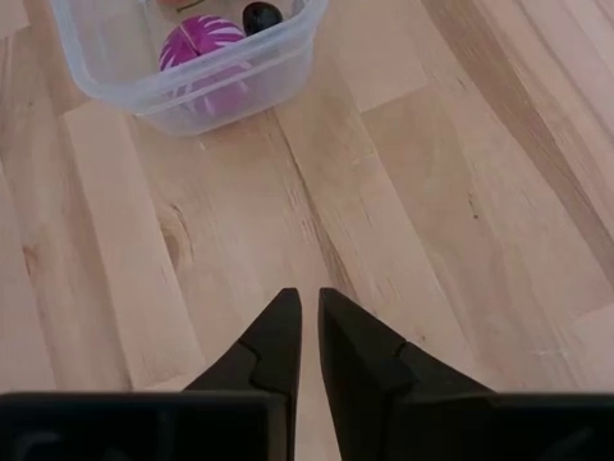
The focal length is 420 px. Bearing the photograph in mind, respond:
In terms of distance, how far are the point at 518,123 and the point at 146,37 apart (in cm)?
24.5

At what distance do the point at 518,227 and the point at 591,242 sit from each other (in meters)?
0.038

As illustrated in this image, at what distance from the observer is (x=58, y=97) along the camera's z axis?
0.904ft

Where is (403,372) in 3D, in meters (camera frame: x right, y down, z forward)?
(0.015, 0.022, 0.066)

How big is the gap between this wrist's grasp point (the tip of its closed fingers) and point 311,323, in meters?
0.132

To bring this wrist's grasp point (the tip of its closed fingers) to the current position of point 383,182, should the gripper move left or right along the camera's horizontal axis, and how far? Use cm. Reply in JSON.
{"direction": "right", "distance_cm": 4.2}

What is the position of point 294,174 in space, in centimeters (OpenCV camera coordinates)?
(-0.8, -3.4, 25.4)

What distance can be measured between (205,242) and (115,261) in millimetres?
59

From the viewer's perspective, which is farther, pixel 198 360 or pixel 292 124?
pixel 292 124

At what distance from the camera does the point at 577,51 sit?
0.845 feet

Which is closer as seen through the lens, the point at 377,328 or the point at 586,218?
the point at 377,328

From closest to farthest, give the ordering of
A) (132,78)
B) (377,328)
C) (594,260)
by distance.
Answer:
(377,328), (594,260), (132,78)

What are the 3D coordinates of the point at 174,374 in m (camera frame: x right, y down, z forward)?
(-0.077, 0.084, 0.236)

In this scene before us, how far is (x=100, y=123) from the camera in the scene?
0.885 feet

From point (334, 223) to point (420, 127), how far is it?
78mm

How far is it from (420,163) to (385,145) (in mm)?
23

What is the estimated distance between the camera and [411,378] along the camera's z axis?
6.4cm

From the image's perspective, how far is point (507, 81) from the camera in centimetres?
25.7

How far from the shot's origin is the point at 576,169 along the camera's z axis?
0.802 ft

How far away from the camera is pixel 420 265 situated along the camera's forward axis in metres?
0.240

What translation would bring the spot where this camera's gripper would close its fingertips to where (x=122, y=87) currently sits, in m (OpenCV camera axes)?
(-0.084, -0.083, 0.069)

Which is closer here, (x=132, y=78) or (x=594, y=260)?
(x=594, y=260)

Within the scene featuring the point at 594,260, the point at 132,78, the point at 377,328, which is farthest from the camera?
the point at 132,78

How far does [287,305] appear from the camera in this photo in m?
0.094

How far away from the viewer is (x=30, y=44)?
28.5 cm

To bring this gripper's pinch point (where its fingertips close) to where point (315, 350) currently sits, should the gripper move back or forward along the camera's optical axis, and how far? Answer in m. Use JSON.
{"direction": "forward", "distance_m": 0.125}

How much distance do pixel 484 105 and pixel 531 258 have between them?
0.093m
